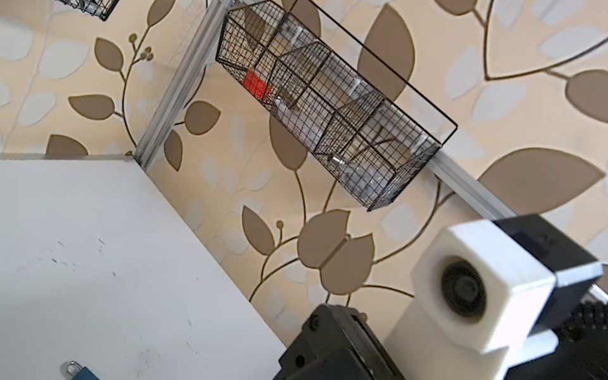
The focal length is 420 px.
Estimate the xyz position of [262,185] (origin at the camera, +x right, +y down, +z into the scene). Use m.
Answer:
(-0.091, -0.005, 0.872)

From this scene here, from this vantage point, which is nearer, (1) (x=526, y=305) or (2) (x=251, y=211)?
(1) (x=526, y=305)

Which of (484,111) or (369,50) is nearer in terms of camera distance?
(484,111)

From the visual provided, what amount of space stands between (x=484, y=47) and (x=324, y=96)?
0.810 feet

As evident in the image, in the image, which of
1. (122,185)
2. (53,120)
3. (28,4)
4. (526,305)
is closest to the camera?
(526,305)

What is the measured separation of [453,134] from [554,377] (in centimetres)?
53.2

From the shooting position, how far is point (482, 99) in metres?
0.707

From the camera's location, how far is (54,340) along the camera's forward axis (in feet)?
1.570

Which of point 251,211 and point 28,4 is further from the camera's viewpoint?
point 251,211

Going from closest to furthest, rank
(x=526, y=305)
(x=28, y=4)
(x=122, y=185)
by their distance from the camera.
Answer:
(x=526, y=305) < (x=28, y=4) < (x=122, y=185)

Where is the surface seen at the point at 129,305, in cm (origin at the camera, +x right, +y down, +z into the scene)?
(-26.9, 16.6, 60.3)

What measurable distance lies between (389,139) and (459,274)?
0.597 meters

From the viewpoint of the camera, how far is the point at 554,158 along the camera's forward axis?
671 millimetres

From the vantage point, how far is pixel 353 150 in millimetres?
684

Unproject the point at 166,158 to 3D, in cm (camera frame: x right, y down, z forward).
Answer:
(-32.8, -6.9, 97.2)

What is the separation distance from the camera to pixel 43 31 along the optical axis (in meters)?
0.623

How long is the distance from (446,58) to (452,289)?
0.637 metres

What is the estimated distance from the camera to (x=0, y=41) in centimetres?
57.9

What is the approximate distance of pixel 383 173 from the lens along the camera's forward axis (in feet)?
2.125

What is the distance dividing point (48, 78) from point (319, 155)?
1.540 ft

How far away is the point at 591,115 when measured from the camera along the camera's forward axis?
2.152 ft

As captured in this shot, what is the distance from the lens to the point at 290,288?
0.854 metres

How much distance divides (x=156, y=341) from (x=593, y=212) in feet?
2.112
